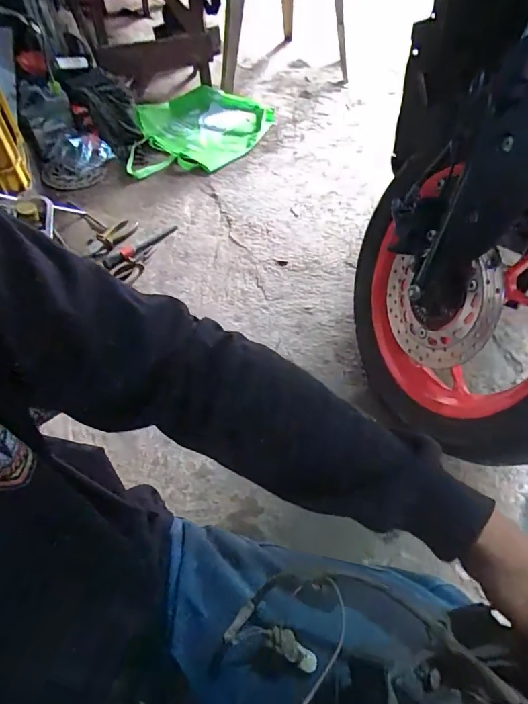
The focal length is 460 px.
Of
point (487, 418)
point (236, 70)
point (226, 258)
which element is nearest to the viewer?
point (487, 418)

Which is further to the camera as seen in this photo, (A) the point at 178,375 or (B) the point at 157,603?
(B) the point at 157,603

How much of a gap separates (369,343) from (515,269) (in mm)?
317

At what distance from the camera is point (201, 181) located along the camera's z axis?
1.289 meters

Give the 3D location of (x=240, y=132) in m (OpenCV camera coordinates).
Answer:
(-0.072, -0.681, 1.411)

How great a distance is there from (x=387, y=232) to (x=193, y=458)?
1.669 ft

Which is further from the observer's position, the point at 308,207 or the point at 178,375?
the point at 308,207

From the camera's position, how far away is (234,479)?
0.789 meters

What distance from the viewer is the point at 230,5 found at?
1435mm

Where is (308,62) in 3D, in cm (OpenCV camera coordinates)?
(16.9, -109.5, 172.2)

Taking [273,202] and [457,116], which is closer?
[457,116]

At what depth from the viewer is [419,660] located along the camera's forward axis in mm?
292

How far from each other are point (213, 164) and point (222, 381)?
3.755 feet

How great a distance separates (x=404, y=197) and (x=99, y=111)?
3.263 feet

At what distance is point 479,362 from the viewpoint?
3.165 feet

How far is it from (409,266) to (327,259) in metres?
0.421

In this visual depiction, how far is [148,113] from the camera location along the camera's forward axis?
138.7cm

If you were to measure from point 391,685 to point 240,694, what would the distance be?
6.75 inches

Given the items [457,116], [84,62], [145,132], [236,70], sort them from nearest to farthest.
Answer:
1. [457,116]
2. [84,62]
3. [145,132]
4. [236,70]

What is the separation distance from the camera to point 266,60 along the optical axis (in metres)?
1.858

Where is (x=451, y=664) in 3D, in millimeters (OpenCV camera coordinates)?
(118, 196, 286)

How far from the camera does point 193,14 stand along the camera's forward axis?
4.558 ft

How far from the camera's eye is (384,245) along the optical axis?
2.459 feet
